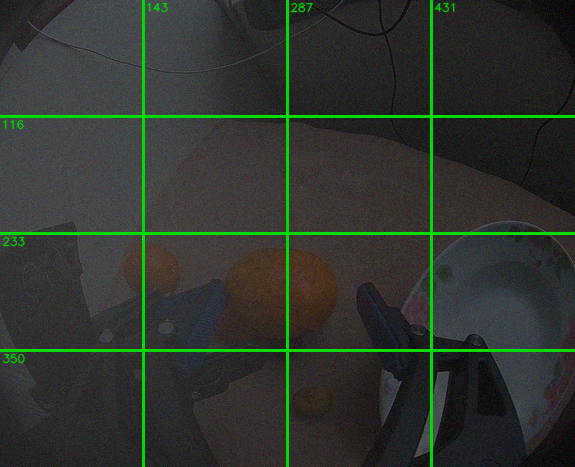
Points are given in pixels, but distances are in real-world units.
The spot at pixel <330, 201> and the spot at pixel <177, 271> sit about 181 mm from each other.
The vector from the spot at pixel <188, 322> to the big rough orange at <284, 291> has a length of 49 mm.
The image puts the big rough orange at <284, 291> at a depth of 108 mm.
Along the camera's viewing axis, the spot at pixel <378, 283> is 149 mm out.
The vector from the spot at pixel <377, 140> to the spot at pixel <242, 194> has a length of 160 mm.
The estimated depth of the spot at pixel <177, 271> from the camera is 225 mm.
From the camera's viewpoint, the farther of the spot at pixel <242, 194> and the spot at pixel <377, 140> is the spot at pixel <242, 194>.
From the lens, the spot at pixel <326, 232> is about 183 mm away.
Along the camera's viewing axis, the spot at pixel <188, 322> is 77 mm out.
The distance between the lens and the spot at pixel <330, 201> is 195 mm.
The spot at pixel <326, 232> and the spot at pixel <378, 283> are 60 mm apart.
